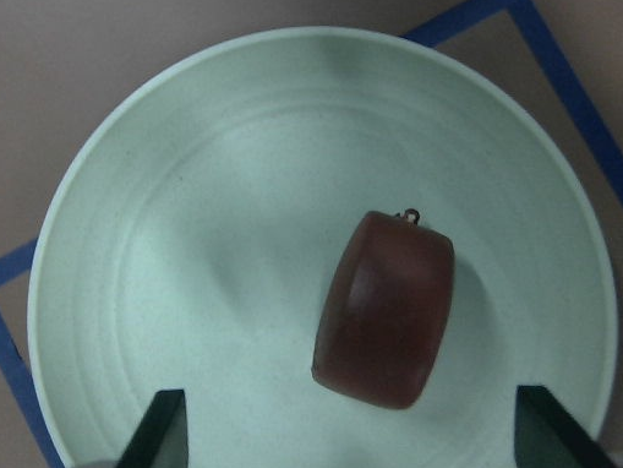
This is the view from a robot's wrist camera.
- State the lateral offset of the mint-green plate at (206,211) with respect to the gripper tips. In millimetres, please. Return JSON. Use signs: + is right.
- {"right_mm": -50}
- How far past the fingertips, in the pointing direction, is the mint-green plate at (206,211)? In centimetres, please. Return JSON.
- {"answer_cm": 6.1}
